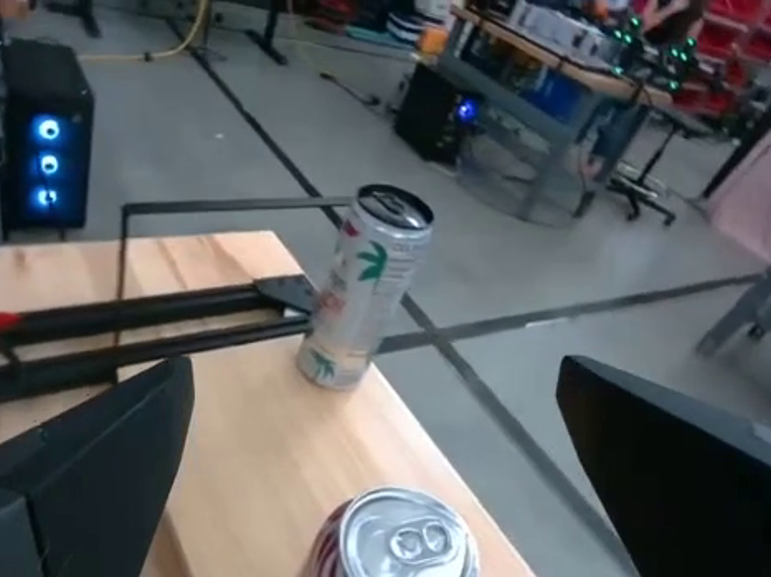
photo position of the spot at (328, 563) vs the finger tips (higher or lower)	lower
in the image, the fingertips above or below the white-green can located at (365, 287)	below
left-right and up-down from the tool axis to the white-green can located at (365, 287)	0.01 m to the right, 0.07 m down
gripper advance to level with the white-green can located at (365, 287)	0.24 m
